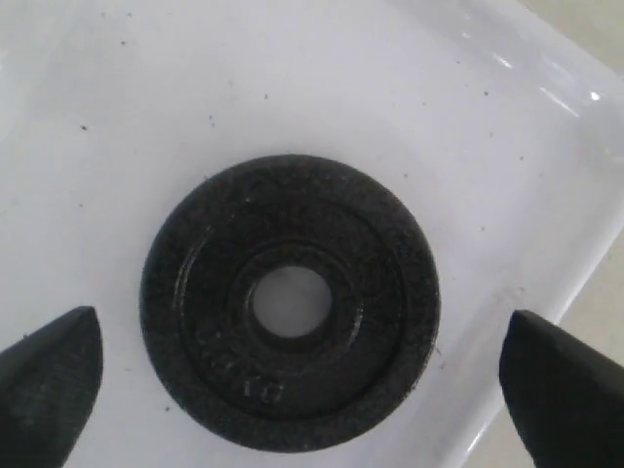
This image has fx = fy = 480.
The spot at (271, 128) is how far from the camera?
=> around 6.1 inches
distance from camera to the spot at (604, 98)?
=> around 6.2 inches
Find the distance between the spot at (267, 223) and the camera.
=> around 5.7 inches
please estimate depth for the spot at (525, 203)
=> around 6.3 inches
